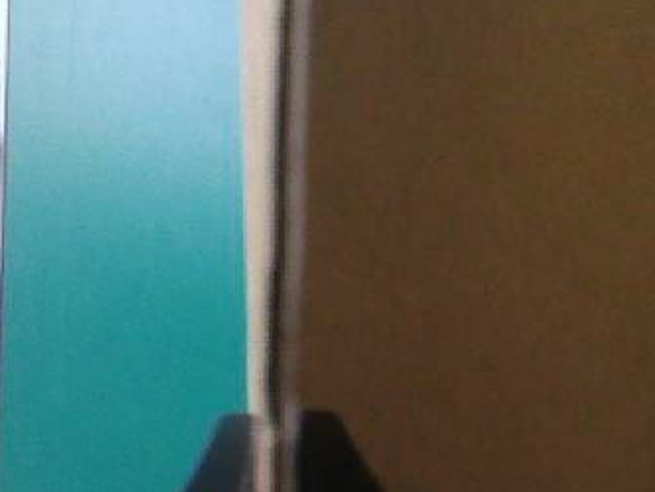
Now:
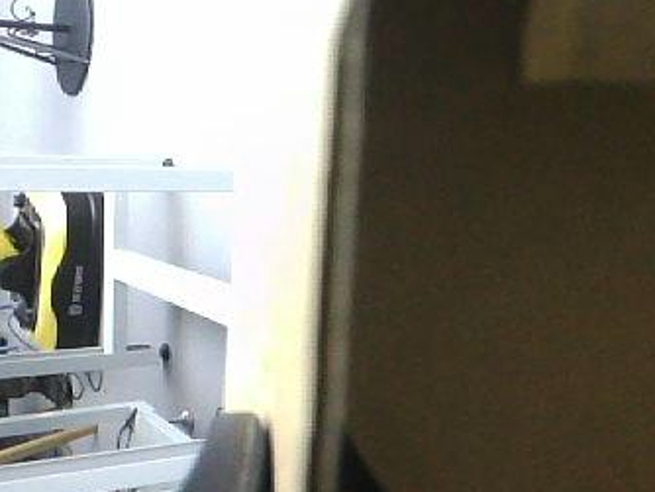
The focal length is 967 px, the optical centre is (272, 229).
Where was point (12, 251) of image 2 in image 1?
out of view
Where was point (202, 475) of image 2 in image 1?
on the gripper
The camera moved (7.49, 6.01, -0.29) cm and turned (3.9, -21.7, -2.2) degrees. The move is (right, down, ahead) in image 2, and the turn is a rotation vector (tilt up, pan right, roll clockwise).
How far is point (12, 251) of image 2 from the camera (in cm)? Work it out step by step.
Same point in image 1: out of view, so can't triangulate
Depth ≈ 313.6 cm
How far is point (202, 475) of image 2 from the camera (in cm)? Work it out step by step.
Same point in image 1: it moves with the camera, so can't triangulate
Depth ≈ 9.8 cm
